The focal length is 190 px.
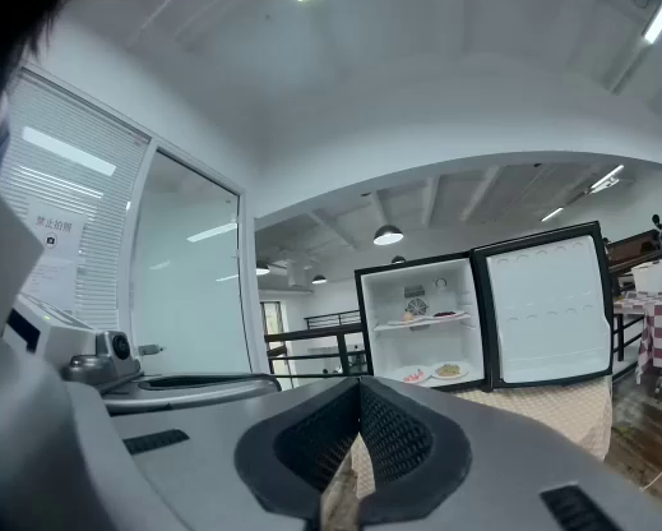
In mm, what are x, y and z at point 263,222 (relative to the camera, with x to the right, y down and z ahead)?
(-717, -456, 2027)

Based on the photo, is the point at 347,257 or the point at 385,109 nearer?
the point at 385,109

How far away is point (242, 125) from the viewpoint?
1947mm

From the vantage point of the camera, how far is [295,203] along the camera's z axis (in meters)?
1.820

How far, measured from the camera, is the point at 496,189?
3042mm

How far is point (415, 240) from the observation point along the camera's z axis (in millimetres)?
4154

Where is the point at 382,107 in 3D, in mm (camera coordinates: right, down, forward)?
(468, -1649, 1683)

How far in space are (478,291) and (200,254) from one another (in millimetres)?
1748

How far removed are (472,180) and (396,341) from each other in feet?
12.799

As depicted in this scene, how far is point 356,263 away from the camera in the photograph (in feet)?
14.738

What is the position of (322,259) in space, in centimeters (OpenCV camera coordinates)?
(-22.3, -14.5, 480.2)

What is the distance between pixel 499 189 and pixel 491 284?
4.281m

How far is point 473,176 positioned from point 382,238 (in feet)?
7.193

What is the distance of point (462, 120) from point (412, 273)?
5.950 ft

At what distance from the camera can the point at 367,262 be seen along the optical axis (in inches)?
173.66

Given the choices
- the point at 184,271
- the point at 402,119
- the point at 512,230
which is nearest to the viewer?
the point at 184,271

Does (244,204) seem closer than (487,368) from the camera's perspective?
No

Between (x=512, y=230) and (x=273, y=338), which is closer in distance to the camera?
(x=273, y=338)

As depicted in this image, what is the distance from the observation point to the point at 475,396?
0.437m

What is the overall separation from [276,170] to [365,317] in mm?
1972

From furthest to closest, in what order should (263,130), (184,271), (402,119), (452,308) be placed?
(263,130) → (402,119) → (184,271) → (452,308)

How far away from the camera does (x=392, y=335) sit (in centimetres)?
79.6

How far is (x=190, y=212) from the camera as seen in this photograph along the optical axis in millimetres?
1388
